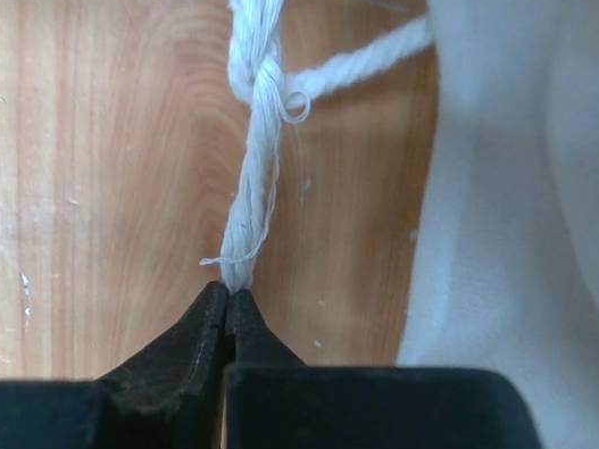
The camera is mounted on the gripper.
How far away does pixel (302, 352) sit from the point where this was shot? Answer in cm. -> 16
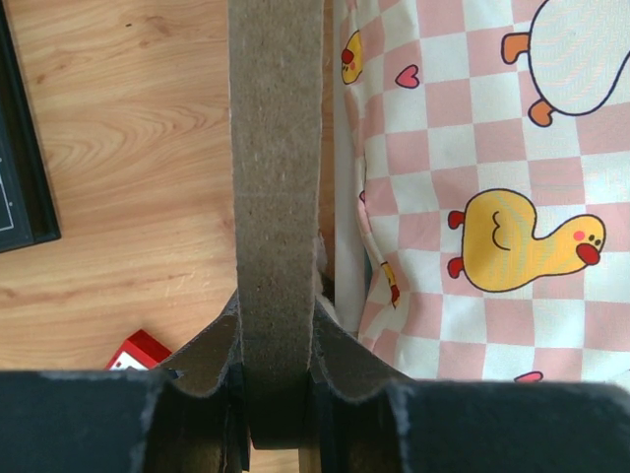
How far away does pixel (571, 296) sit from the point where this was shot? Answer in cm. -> 22
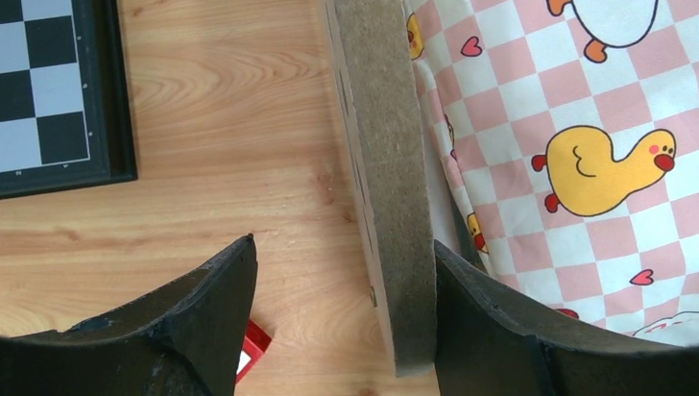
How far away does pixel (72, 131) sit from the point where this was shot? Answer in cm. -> 30
